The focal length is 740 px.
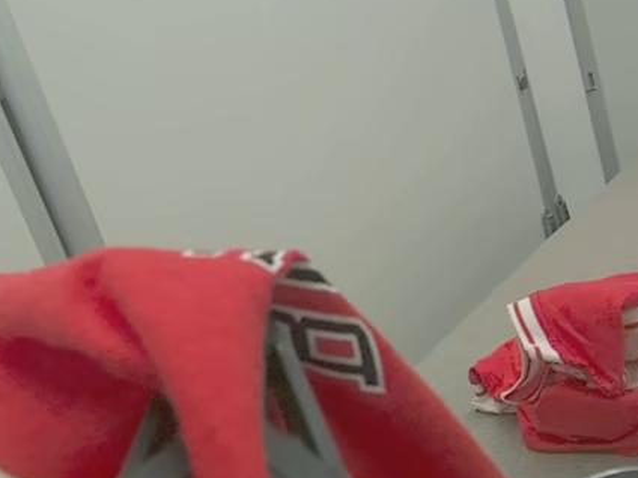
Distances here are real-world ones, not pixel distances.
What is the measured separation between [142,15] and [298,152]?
0.940 feet

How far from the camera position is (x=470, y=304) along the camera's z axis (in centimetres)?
133.5

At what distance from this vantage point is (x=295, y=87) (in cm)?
102.6

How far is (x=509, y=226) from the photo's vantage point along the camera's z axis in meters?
1.462

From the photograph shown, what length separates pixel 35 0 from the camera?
73.8cm

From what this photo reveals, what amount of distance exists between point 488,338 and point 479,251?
0.674 metres

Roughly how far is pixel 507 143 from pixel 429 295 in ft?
1.334

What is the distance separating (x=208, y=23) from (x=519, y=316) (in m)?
0.589

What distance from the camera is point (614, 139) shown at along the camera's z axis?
1.368m

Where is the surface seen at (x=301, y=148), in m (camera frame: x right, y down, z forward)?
(-0.023, -0.125, 1.028)

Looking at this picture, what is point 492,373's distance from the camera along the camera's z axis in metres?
0.568

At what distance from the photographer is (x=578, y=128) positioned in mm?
1417

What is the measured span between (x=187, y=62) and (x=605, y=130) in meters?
0.827

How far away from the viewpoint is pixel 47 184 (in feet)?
2.415

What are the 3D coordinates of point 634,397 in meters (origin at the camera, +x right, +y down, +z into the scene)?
(0.193, 0.098, 0.459)

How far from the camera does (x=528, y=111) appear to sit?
150.8 cm

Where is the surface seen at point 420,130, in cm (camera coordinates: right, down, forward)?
(16.9, -17.9, 125.3)
